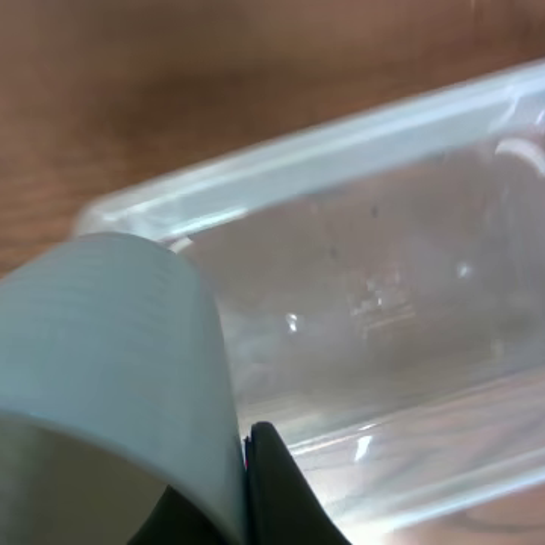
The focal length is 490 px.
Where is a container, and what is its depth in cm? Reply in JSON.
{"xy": [447, 247], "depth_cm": 32.8}
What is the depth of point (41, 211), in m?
0.325
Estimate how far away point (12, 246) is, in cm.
32.5
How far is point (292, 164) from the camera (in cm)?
32.8
